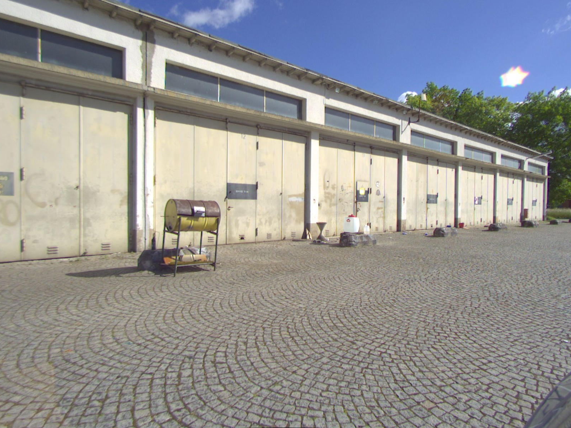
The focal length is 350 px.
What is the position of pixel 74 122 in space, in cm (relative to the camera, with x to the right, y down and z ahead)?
(-472, -198, 787)

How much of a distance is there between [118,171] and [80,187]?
91 cm

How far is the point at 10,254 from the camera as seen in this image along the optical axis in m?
7.22

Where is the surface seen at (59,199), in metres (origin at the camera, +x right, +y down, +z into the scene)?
(-4.95, -0.31, 7.73)

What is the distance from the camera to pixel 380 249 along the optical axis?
9.96 m

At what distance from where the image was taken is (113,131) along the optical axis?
8.41 m

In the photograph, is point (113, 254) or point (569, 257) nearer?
point (113, 254)

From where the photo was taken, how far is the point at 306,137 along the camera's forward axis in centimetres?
1252

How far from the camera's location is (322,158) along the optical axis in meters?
13.1

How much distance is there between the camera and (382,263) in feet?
25.8

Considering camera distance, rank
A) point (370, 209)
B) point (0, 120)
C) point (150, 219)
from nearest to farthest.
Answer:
point (0, 120), point (150, 219), point (370, 209)

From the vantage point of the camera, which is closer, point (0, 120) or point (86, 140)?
point (0, 120)

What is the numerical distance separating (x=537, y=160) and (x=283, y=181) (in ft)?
91.7

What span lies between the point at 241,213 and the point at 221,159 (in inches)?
66.4

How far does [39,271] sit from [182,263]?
2.65 meters

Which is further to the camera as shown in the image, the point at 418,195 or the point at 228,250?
the point at 418,195

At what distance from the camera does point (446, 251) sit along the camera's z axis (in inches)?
394

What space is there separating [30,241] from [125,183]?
2.29 meters

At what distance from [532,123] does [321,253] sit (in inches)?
1352

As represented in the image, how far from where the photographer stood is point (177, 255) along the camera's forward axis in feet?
22.2

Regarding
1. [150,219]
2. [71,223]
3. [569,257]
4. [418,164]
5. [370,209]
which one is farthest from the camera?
[418,164]

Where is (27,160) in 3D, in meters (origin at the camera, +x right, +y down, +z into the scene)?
(-5.39, -1.08, 7.36)

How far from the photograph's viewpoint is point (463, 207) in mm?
20991
